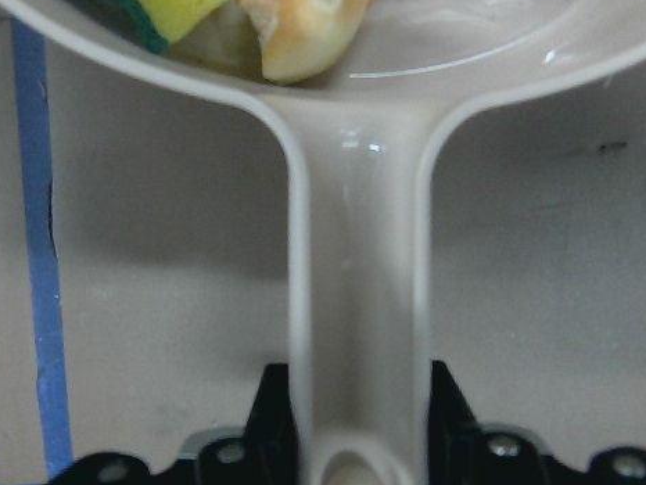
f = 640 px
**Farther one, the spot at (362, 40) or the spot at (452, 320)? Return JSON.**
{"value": "spot at (452, 320)"}

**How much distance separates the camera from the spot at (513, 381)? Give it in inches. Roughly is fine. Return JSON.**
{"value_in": 9}

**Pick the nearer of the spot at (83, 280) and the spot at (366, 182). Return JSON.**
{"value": "spot at (366, 182)"}

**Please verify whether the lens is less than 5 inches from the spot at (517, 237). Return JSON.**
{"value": false}

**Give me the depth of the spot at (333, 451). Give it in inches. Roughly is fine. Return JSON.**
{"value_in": 6}

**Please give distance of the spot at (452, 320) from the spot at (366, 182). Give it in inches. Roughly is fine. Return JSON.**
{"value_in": 4}

